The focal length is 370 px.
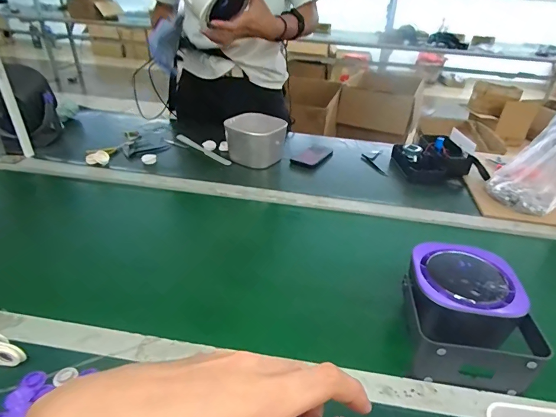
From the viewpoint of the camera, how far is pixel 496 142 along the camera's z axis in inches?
77.27

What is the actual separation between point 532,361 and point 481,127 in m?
1.95

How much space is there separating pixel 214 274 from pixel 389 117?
56.97 inches

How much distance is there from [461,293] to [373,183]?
1.757 ft

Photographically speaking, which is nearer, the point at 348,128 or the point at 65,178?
the point at 65,178

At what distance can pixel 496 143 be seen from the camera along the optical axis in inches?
77.29

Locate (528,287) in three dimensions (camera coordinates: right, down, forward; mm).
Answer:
(733, 232, 1035)

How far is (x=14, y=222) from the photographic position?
34.99 inches

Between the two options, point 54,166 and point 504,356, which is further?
point 54,166

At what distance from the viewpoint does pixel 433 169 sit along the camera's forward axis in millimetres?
897

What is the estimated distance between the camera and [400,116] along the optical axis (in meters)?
1.95

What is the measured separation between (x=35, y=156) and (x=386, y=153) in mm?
931

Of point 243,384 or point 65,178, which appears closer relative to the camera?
point 243,384

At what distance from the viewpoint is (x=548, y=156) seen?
2.624 feet

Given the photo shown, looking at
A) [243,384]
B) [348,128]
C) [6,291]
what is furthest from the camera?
[348,128]

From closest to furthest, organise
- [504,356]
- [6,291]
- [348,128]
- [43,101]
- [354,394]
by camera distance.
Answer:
[354,394] → [504,356] → [6,291] → [43,101] → [348,128]

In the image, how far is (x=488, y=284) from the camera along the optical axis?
1.533 ft

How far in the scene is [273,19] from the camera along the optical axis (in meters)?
0.83

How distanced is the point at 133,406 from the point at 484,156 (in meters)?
1.11

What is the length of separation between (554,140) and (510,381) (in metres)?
0.61

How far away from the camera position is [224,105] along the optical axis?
1123 millimetres

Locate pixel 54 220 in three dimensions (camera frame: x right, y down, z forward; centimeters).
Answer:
(-53.9, 2.8, 91.5)

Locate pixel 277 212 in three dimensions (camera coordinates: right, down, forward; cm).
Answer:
(0.1, 1.2, 105.9)
